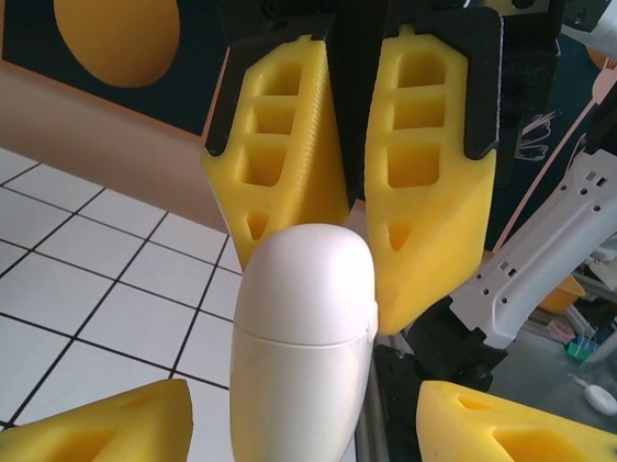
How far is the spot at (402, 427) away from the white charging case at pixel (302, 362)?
About 45.8 centimetres

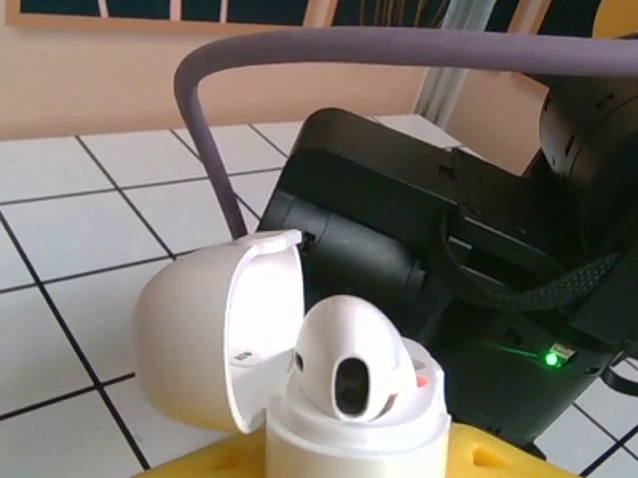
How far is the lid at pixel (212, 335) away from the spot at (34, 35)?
About 56.2 centimetres

